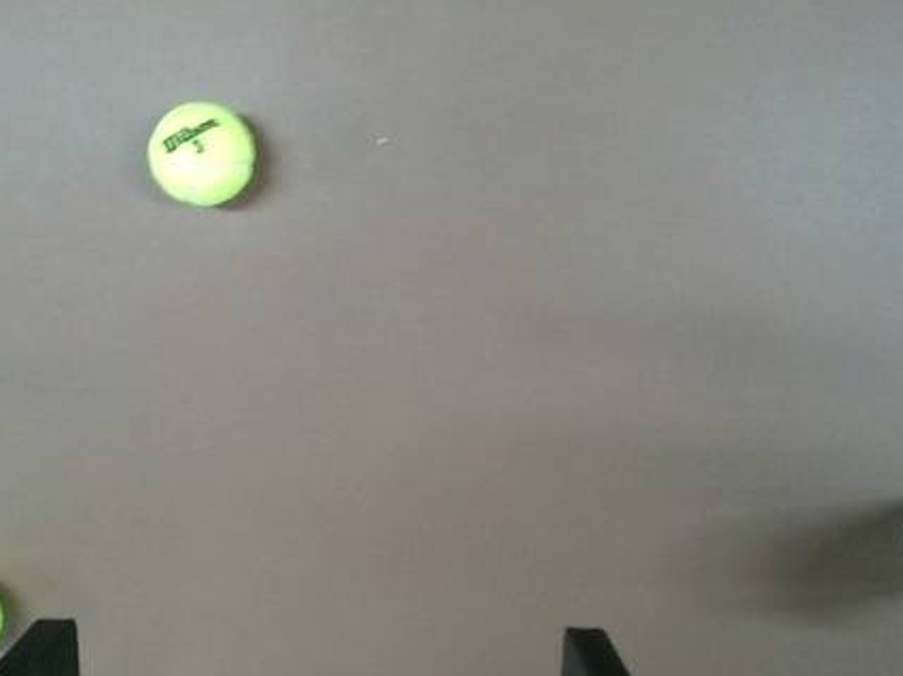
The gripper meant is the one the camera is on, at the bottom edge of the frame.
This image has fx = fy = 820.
Query: What planar move lines the claw up with the tennis ball at 200,151, no forward motion?
A: 4.1 inches to the right, then 6.6 inches up
B: 4.1 inches to the right, then 6.6 inches down
C: 4.1 inches to the left, then 6.6 inches up
D: 4.1 inches to the left, then 6.6 inches down
Result: C
Query: how far in front of the tool tip is the tennis ball at 200,151, along the approach
A: 6.1 inches
B: 15.4 inches
C: 24.6 inches
D: 9.7 inches
Result: B
